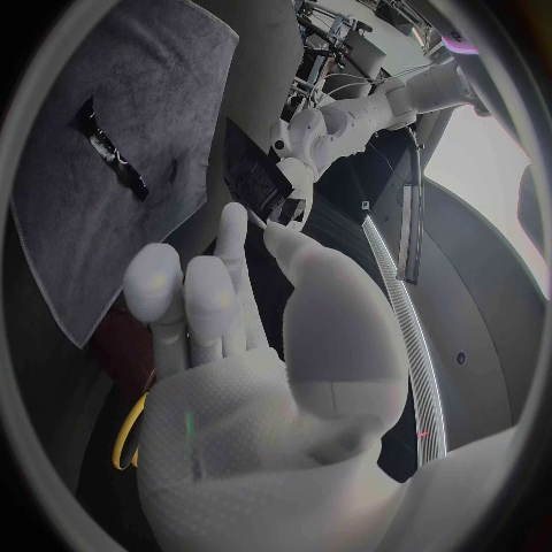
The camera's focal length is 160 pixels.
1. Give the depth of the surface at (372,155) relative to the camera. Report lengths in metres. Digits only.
1.88
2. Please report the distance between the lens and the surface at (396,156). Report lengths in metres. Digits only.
1.76
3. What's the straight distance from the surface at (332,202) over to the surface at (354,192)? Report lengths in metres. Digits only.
0.40
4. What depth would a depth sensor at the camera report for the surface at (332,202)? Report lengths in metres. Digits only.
2.30
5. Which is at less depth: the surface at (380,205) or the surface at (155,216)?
surface at (155,216)
